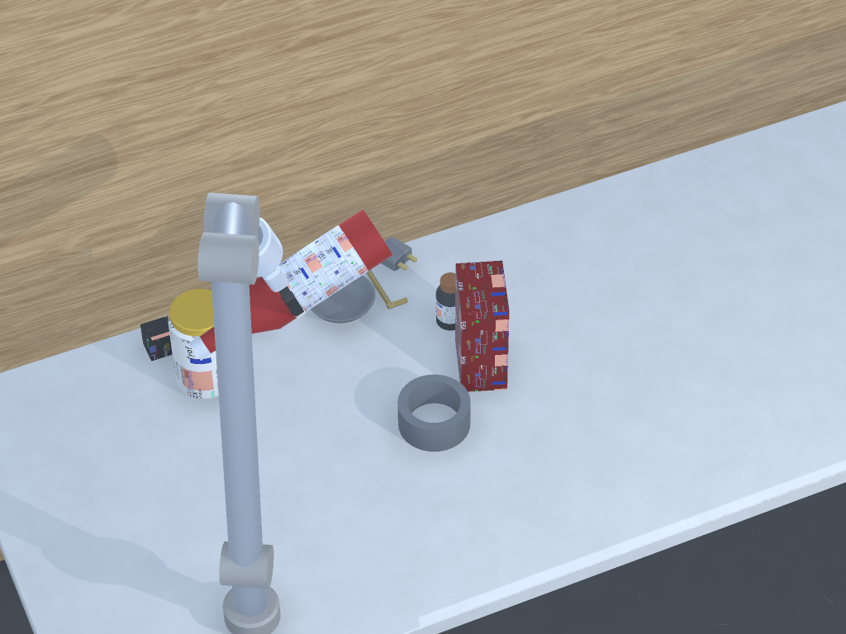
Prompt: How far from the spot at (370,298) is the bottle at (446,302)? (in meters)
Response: about 0.13 m

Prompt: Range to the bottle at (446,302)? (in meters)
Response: about 3.45 m

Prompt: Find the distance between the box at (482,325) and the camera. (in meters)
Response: about 3.31 m

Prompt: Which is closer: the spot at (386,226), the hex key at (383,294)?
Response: the hex key at (383,294)

